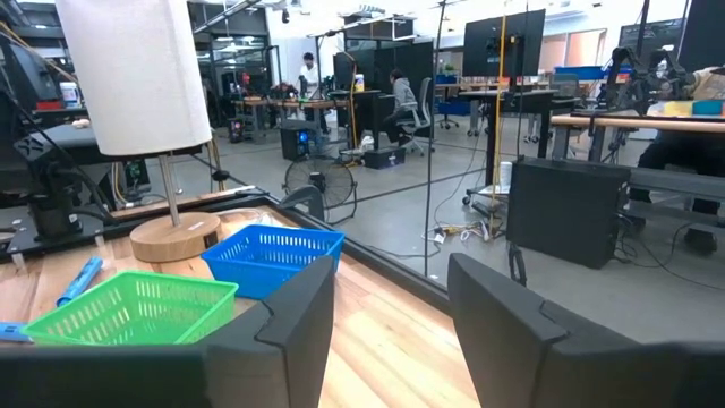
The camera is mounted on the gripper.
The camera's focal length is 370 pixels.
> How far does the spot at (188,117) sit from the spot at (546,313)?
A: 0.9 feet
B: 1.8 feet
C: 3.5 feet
B
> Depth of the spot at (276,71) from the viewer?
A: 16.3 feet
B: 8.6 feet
A
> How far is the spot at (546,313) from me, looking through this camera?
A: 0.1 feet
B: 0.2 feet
B
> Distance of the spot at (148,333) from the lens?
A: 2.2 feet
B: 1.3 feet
B
